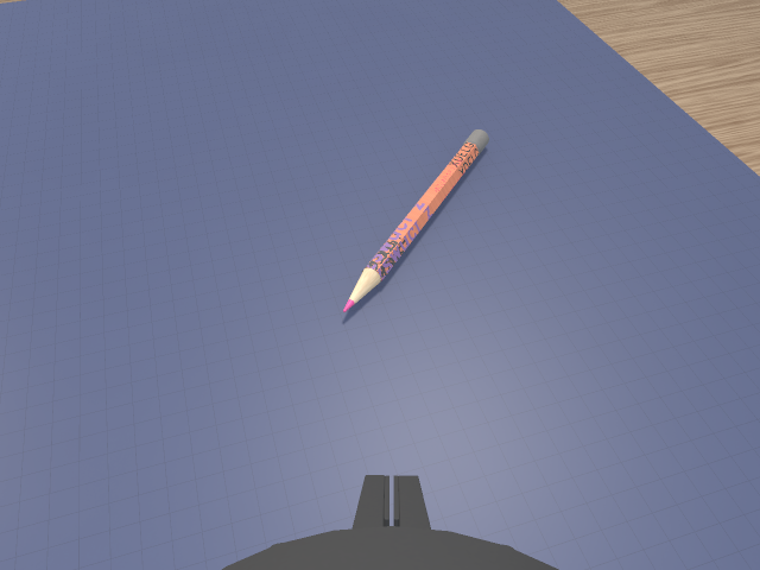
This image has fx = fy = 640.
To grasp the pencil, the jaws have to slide right.
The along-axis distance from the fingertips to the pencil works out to 5 inches.
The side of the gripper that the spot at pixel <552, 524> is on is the right.
